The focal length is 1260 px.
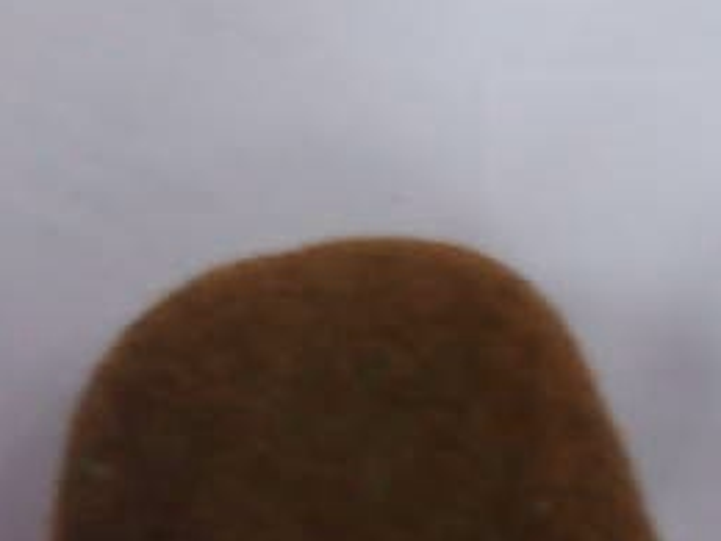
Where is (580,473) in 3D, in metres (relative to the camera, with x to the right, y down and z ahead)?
(0.020, 0.019, 0.117)

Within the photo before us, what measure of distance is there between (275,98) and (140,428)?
60mm

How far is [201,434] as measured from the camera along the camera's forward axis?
4.67 inches

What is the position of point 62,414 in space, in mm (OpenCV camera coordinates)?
(-37, 18, 167)

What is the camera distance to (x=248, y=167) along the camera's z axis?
0.168 meters

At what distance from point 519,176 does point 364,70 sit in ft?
0.083

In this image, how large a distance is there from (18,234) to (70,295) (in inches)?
0.43

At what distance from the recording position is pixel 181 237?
168mm

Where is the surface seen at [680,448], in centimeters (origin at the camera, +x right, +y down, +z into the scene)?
(4.0, 2.2, 15.8)

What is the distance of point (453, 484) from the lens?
0.113m

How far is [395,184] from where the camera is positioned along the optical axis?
0.166 meters

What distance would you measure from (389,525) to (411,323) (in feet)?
0.061

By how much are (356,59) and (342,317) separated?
5.8 cm

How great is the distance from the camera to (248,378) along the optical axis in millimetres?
119

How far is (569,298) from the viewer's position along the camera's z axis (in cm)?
16.2

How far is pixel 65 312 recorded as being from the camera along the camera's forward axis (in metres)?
0.169

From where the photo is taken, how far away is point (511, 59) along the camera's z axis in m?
0.166
